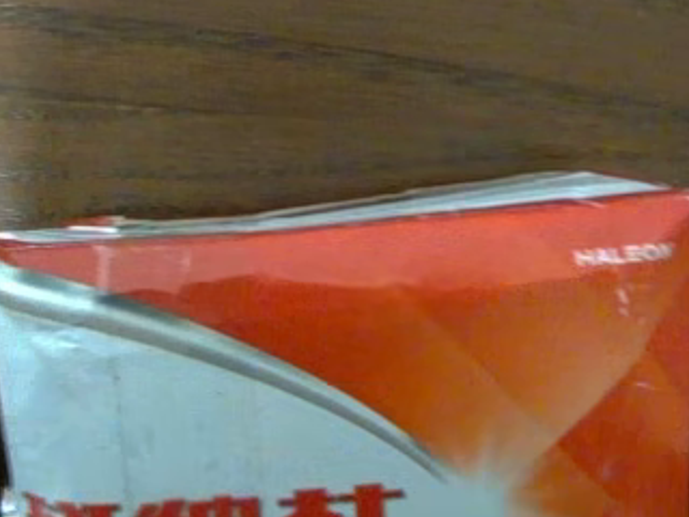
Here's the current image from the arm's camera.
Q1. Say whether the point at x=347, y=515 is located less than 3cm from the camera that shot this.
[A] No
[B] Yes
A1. [A]

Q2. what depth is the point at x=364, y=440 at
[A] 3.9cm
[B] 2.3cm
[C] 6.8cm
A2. [C]

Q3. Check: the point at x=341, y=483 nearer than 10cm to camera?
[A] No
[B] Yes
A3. [B]

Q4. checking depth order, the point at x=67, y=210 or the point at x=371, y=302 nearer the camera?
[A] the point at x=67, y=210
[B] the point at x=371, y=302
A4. [B]

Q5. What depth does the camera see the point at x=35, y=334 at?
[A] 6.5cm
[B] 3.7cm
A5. [A]

